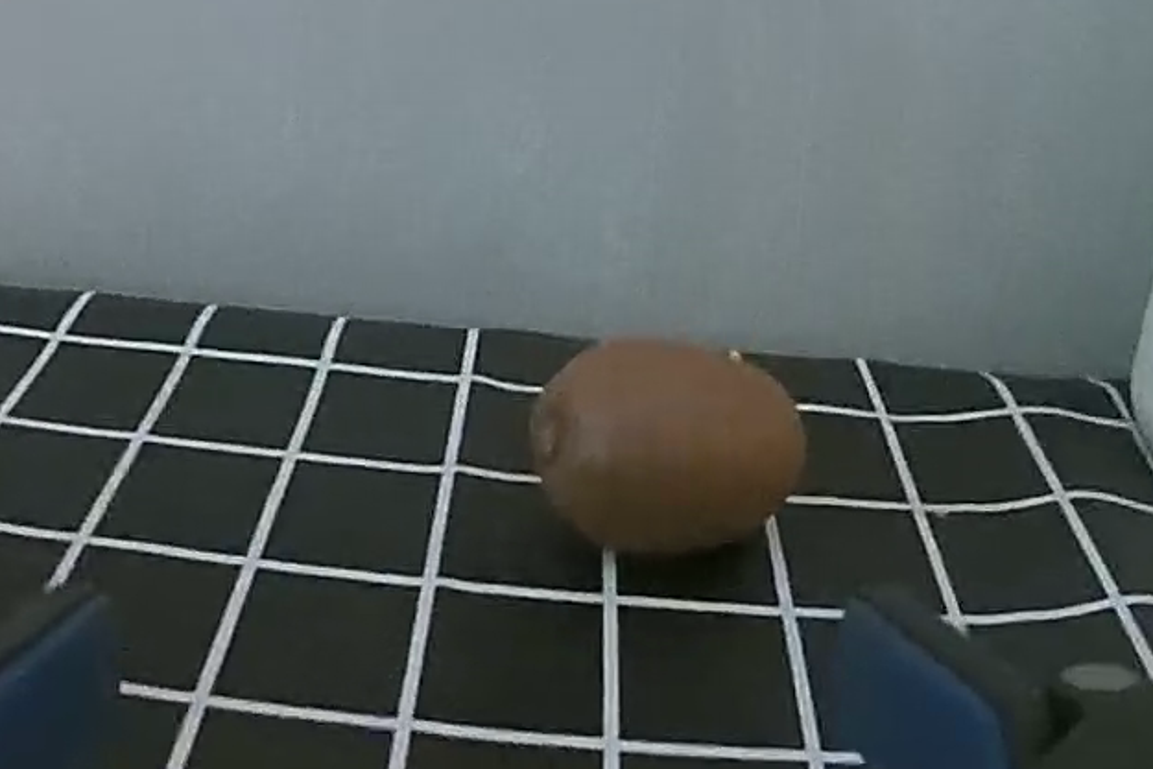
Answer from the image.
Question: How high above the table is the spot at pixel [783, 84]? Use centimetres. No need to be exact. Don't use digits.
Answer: seven centimetres

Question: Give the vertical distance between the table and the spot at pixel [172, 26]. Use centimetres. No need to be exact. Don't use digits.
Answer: seven centimetres

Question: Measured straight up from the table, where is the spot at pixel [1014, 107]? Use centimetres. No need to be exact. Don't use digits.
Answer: seven centimetres

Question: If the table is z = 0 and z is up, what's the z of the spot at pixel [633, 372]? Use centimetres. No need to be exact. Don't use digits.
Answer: four centimetres

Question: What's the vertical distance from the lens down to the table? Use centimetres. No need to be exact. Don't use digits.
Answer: eighteen centimetres

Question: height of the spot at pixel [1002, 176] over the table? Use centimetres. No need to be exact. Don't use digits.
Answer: five centimetres

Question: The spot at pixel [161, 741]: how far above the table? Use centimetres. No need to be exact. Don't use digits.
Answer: zero centimetres

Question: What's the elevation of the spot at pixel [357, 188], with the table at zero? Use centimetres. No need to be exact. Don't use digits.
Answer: three centimetres

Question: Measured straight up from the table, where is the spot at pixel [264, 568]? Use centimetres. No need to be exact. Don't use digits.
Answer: zero centimetres

